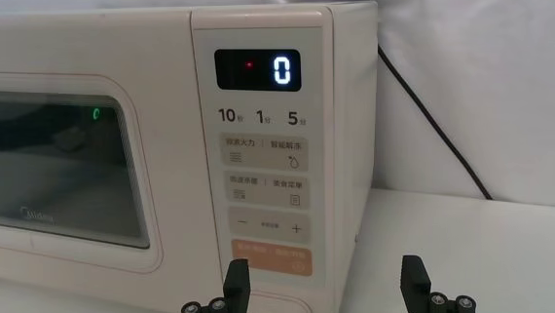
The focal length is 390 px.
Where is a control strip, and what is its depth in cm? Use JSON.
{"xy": [264, 164], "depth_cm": 24.3}
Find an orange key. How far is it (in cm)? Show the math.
Position in the image: (274, 258)
Opposite edges: (232, 251), (311, 263)
Span in pixels = √((311 − 232)² + (263 − 251)²) = 80 px
Real span ≈ 5.8 cm
Depth = focal length × real span ÷ span in pixels = 390 × 5.8 ÷ 80 = 28.3 cm
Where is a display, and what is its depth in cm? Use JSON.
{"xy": [282, 69], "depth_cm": 21.9}
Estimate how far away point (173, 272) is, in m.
0.301
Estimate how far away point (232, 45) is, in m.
0.221
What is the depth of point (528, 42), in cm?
43.1
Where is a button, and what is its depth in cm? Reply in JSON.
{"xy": [278, 310], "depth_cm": 28.3}
